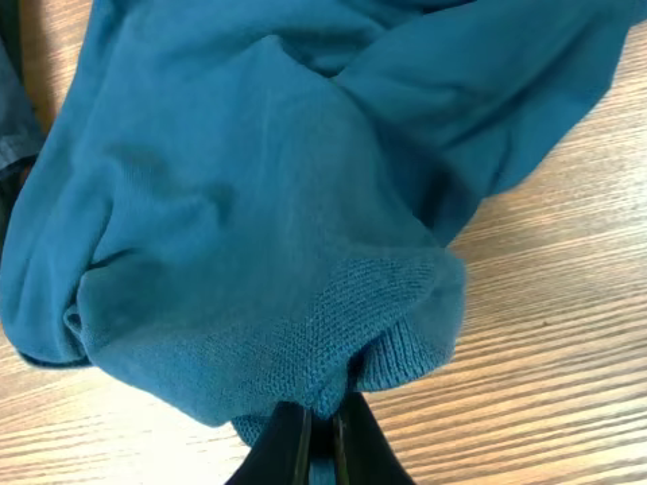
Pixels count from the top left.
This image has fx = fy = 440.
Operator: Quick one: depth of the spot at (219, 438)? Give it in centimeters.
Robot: 30.0
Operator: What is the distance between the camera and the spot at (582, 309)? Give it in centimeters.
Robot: 28.7
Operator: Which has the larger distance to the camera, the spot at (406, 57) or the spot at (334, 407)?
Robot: spot at (406, 57)
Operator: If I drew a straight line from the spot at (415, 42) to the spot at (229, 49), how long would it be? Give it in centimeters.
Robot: 11.7
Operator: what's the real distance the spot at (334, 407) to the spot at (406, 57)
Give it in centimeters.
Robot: 24.3
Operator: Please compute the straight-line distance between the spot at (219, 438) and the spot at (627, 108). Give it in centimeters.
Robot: 35.5
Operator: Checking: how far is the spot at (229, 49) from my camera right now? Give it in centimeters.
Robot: 27.9
